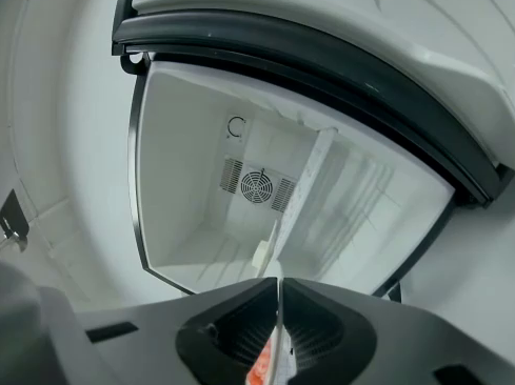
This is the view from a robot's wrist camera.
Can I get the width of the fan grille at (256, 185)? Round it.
~8 cm
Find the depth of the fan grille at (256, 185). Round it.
~39 cm
